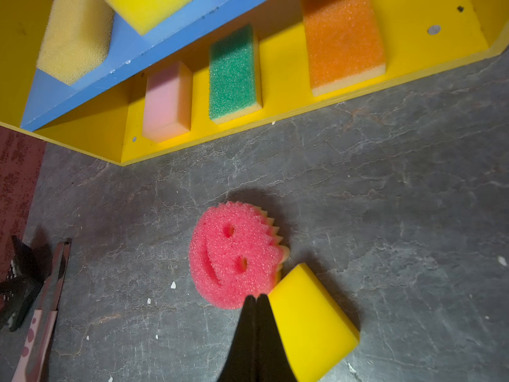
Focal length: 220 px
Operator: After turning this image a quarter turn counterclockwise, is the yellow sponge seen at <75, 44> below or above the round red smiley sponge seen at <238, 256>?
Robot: below
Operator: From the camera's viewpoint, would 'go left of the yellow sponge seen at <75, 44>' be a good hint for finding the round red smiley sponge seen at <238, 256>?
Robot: no
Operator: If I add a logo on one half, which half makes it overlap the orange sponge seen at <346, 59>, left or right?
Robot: right
